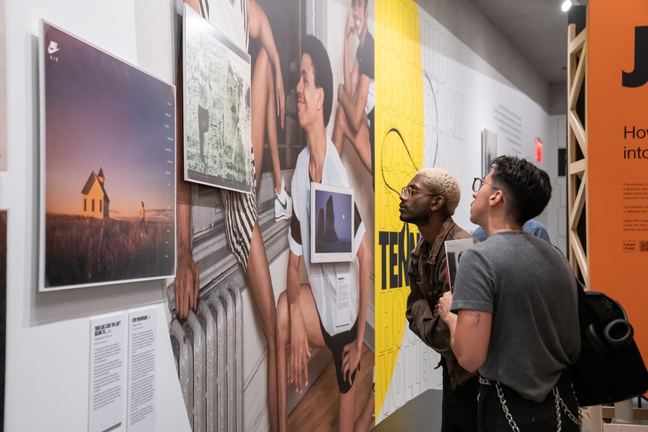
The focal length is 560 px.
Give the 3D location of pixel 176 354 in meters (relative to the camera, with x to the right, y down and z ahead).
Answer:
(-0.58, 0.54, 2.19)

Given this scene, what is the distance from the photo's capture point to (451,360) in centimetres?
237

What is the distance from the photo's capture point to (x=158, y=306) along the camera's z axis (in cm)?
210

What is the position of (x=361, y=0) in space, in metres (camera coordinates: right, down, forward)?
(0.28, -1.60, 4.19)

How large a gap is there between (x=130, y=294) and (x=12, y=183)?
0.60 meters

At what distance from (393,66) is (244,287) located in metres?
2.68

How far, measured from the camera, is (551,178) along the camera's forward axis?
10.5 metres

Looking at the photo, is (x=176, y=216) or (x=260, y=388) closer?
(x=176, y=216)

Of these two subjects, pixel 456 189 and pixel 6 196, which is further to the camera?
pixel 456 189

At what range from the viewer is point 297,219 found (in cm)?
329

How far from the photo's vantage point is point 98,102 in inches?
68.2

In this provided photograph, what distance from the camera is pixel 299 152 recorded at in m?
3.32

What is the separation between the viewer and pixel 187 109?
88.0 inches

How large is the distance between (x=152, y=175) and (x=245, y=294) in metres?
0.95

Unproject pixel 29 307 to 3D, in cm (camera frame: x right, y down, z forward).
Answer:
(-81, 25, 154)

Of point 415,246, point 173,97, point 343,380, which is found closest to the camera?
point 173,97

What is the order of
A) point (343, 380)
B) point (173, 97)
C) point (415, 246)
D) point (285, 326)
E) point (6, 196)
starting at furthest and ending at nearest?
1. point (415, 246)
2. point (343, 380)
3. point (285, 326)
4. point (173, 97)
5. point (6, 196)

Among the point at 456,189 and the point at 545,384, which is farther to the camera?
the point at 456,189

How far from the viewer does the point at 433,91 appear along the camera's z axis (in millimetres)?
5473

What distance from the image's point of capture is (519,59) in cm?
880

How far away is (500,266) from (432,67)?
4.16m

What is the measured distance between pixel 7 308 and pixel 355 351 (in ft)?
9.16

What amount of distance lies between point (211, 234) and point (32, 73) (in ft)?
3.56
